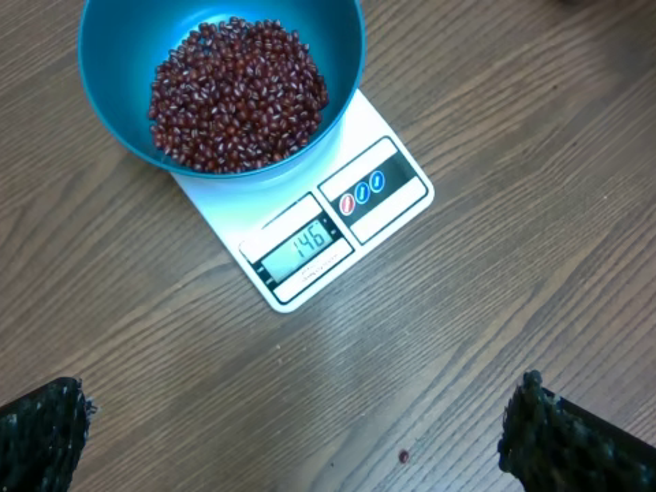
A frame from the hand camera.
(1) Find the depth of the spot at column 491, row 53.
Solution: Approximately 38.0 cm.
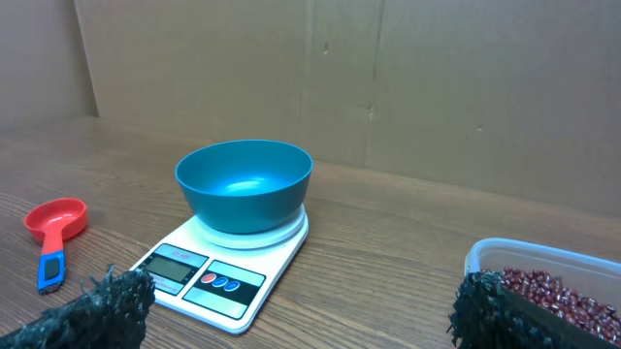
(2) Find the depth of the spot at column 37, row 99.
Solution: Approximately 85.2 cm.
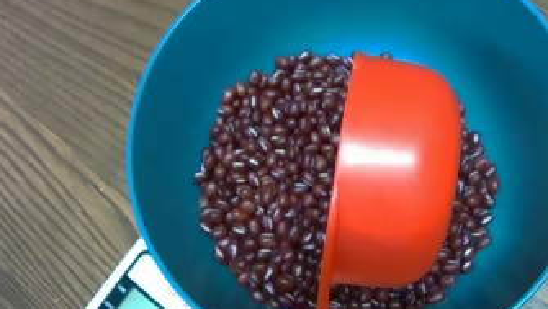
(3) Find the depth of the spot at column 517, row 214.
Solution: Approximately 21.1 cm.
